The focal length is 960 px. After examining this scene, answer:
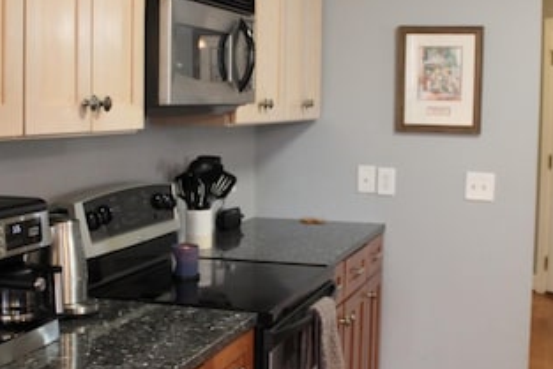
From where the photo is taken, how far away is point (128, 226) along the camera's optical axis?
295 cm

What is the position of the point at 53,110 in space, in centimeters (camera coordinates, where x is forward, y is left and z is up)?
(210, 49, 16)

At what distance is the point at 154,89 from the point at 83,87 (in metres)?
0.38

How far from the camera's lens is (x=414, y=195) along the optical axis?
436cm

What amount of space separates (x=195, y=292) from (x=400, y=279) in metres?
1.83

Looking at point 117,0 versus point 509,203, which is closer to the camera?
point 117,0

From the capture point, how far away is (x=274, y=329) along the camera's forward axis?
2.59 m

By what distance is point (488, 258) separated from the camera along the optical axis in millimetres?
4324

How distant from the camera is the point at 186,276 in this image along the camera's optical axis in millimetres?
2957

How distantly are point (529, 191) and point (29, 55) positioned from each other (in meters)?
2.78

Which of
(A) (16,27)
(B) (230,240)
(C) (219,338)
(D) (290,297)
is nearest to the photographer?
(A) (16,27)

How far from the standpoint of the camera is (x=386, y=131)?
4.37 m

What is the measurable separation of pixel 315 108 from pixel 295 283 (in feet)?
4.90

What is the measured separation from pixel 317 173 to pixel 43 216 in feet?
8.01

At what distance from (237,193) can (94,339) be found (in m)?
2.16

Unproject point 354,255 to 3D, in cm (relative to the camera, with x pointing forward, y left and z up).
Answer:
(374, -30, -27)

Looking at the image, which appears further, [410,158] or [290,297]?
[410,158]

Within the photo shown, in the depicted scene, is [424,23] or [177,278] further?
[424,23]

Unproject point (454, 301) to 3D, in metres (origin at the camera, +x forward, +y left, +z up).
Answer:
(4.37, -0.80, -0.52)

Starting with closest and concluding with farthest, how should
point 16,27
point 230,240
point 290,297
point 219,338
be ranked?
1. point 16,27
2. point 219,338
3. point 290,297
4. point 230,240

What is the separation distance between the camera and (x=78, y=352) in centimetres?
209

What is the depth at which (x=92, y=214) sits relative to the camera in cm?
275

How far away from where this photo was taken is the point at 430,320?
4404mm
